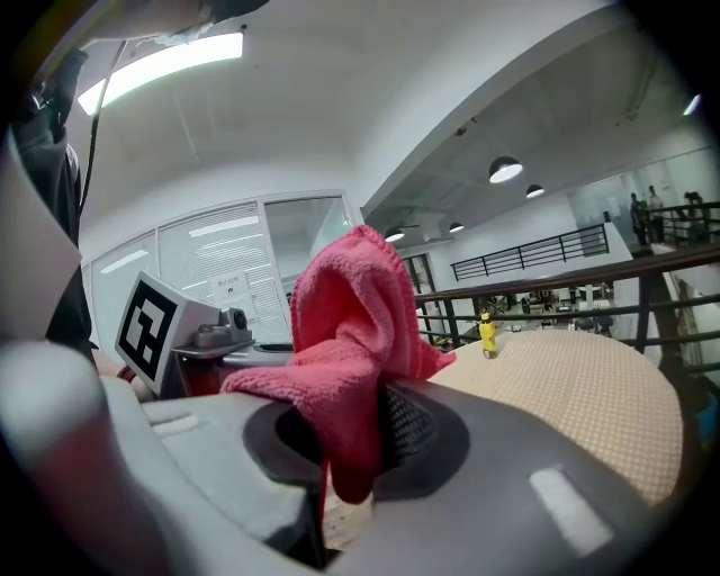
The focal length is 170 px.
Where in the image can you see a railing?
[563,286]

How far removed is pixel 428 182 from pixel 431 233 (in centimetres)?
167.7

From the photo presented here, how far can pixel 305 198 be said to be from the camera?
1.854 meters

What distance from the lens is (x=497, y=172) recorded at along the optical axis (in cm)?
180.9

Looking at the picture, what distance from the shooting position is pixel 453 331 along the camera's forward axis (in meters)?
1.526

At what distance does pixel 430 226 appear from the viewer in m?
5.481

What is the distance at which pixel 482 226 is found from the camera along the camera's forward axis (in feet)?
20.545

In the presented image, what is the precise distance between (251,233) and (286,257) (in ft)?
1.504

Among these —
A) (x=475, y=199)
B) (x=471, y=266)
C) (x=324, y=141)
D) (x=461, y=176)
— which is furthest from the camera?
(x=471, y=266)

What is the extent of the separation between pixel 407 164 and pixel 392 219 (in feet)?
15.219

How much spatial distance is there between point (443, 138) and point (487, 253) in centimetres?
722.9

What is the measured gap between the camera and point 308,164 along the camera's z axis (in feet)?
6.274

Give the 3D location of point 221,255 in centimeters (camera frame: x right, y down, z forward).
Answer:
(-142.2, -29.2, 143.0)

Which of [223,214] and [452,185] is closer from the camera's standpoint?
[223,214]

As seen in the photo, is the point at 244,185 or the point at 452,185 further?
the point at 452,185

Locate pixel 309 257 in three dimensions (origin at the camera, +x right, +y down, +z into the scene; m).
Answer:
(-0.581, -0.316, 1.881)

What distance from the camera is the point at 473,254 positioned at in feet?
23.105

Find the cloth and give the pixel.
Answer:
(344, 336)

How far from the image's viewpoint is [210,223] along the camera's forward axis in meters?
1.409
